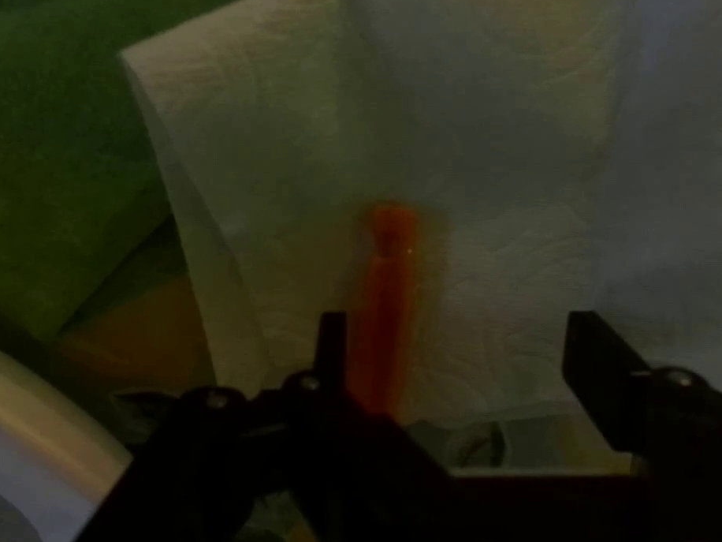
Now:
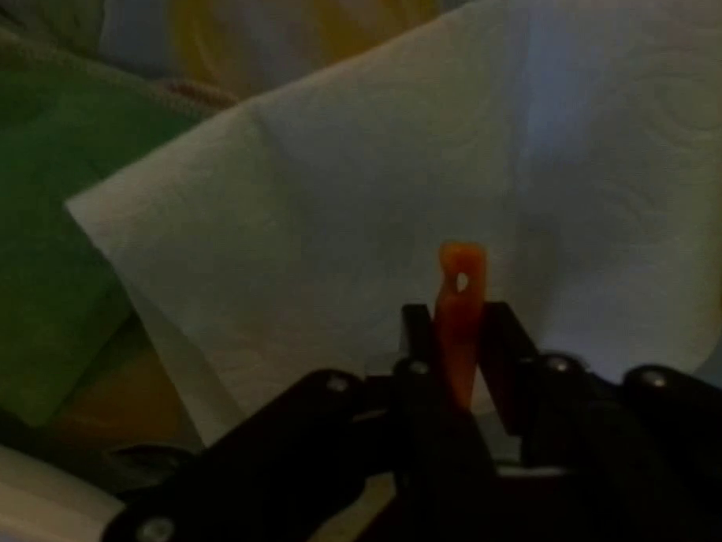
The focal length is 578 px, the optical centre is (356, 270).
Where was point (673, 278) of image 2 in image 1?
out of view
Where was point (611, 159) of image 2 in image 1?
out of view
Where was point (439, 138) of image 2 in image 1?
[542, 50]
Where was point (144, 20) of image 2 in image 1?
out of view
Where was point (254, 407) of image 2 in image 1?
[281, 353]
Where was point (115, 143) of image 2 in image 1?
[180, 16]
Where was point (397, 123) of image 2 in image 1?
[498, 21]
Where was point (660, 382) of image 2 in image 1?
on the gripper
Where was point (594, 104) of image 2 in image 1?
out of view
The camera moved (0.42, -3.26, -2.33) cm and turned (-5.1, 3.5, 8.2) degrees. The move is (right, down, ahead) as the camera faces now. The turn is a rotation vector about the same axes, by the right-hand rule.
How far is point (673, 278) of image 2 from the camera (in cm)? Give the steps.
In image 1: out of view, so can't triangulate
Depth by eye ≈ 17.5 cm
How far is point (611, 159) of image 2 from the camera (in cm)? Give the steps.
In image 1: out of view, so can't triangulate
Depth by eye ≈ 16.5 cm
